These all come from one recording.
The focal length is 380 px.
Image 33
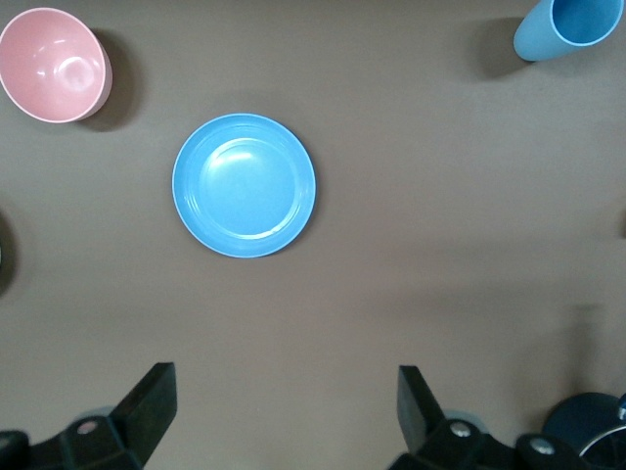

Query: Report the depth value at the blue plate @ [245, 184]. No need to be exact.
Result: 541 mm
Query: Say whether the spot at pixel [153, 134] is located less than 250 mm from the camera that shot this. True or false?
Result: False
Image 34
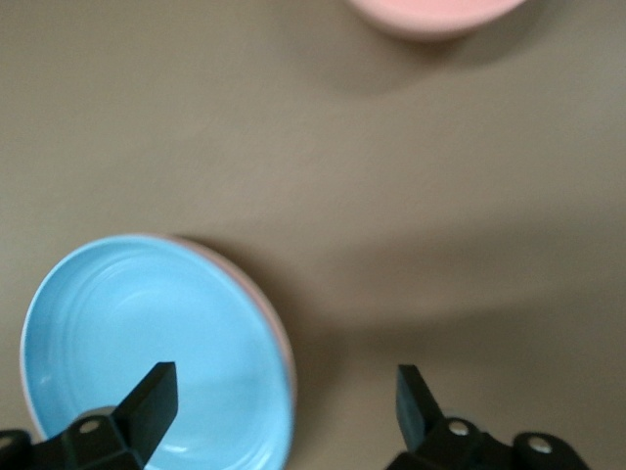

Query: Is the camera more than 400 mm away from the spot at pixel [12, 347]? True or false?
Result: False
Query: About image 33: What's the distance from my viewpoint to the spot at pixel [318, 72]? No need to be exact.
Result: 519 mm
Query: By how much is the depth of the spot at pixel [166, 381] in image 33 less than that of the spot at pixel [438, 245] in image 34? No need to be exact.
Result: 108 mm
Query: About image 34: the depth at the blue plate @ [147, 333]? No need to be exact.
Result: 270 mm
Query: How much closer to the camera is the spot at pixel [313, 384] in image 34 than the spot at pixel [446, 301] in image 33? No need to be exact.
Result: 307 mm
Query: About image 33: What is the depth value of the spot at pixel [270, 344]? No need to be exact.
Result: 588 mm
